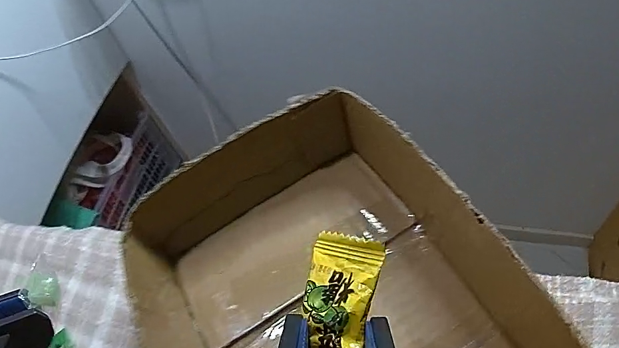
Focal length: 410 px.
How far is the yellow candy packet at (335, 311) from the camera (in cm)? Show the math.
True span: about 2.0 cm
Edges: (302, 303), (365, 318)
Apparent span = sqrt((365 - 302)^2 + (318 - 303)^2) = 65 px
Depth = focal length * true span / apparent span = 410 * 2.0 / 65 = 12.6 cm
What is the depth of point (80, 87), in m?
0.541
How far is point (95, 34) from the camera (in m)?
0.544
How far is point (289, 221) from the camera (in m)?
0.268
